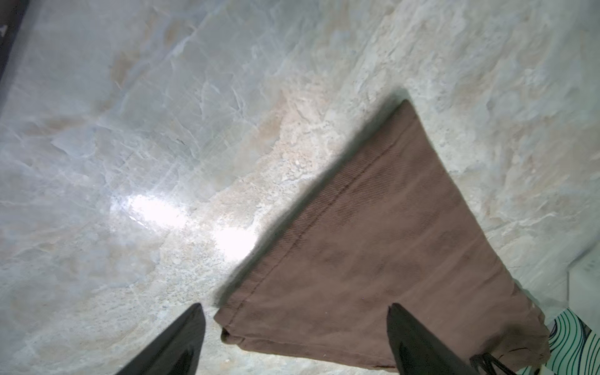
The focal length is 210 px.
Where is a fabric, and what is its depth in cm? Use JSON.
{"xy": [384, 241], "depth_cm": 20.4}
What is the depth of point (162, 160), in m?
0.119
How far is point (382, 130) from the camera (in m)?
0.154
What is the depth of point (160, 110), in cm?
10.9
